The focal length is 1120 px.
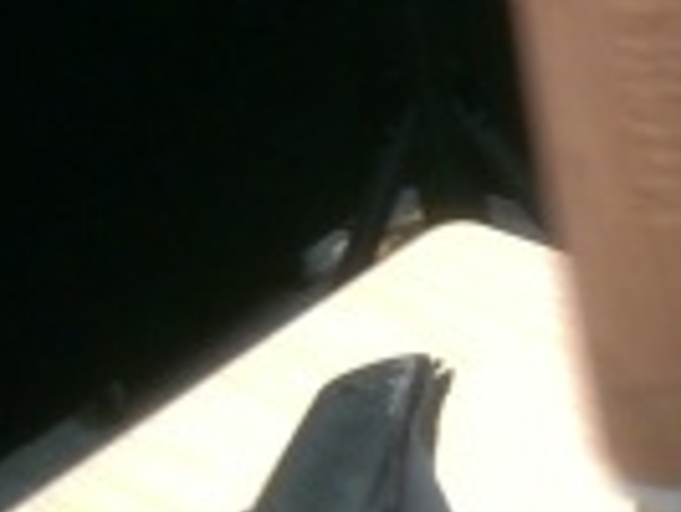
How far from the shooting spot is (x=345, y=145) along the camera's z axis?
1464 mm

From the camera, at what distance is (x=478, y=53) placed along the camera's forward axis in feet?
4.950

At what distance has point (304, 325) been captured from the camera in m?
0.657

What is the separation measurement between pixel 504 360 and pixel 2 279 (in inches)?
28.12

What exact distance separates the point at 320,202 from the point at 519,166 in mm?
283

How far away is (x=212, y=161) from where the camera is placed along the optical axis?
4.339ft

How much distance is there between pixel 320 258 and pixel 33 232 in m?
0.525

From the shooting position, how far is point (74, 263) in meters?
1.225

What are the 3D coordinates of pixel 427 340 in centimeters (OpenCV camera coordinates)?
(5.0, 4.7, 61.9)

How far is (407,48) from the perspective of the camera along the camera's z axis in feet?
4.711

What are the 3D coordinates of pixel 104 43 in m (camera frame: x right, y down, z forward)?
(-0.224, -0.206, 1.184)

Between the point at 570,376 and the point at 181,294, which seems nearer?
the point at 570,376

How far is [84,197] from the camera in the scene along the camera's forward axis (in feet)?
3.985

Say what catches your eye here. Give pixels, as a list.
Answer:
- wooden handle (647, 115)

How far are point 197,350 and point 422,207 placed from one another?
1.448ft

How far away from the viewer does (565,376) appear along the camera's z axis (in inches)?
22.40
